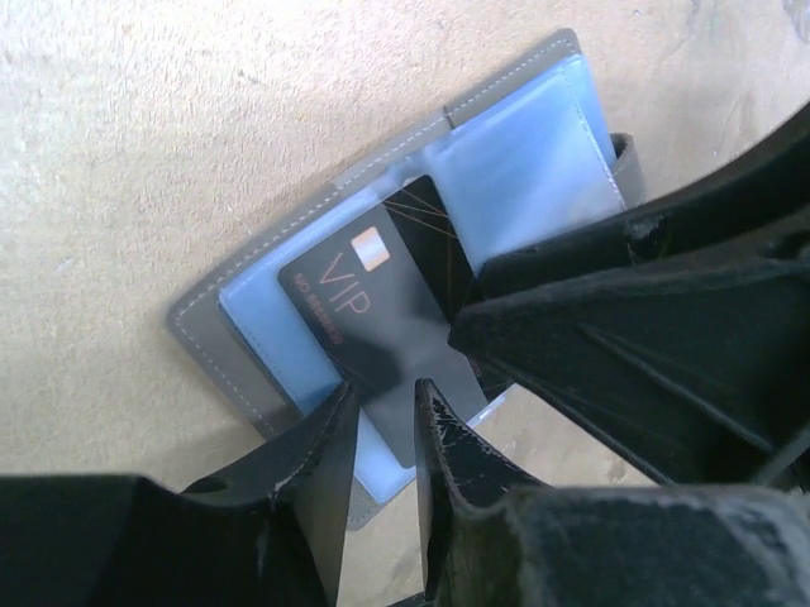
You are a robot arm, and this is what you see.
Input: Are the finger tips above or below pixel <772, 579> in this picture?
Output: above
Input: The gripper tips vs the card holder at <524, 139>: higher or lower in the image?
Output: lower
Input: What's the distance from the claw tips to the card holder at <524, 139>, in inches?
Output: 3.6 inches
